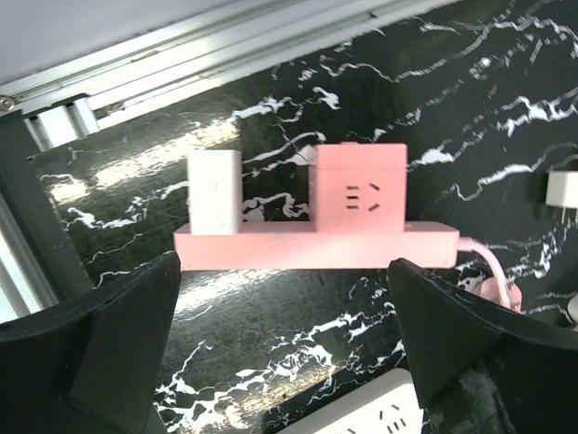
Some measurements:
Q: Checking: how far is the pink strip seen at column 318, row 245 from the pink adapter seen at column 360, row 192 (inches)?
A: approximately 1.8 in
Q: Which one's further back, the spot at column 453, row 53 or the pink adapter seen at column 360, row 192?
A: the spot at column 453, row 53
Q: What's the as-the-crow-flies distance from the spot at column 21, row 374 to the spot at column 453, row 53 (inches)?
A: approximately 13.0 in
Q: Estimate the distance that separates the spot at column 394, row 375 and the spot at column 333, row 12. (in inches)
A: approximately 12.0 in
